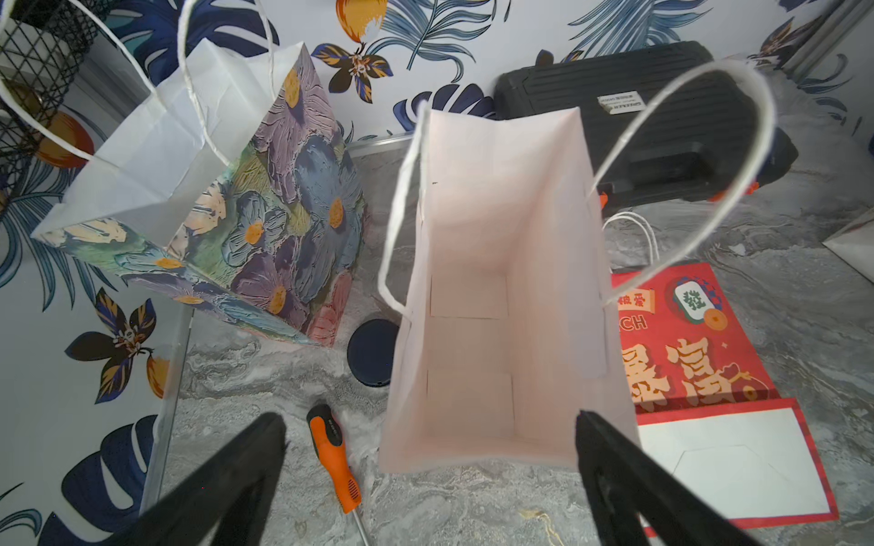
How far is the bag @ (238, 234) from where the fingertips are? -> roughly 20.7 cm
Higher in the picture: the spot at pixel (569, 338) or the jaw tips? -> In the picture, the spot at pixel (569, 338) appears higher than the jaw tips.
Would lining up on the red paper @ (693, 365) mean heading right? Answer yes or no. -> yes
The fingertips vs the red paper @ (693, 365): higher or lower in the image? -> The fingertips are lower in the image.
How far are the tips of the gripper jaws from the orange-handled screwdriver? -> Looks like 31.2 cm.
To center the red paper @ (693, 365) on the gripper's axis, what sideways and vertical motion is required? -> Move 32.3 cm to the right and 19.1 cm down.
